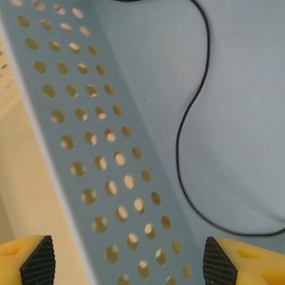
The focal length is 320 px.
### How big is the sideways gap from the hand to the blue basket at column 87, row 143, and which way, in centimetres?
It's 2.3 centimetres left.

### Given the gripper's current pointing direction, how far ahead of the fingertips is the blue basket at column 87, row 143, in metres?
Estimated 0.085 metres.

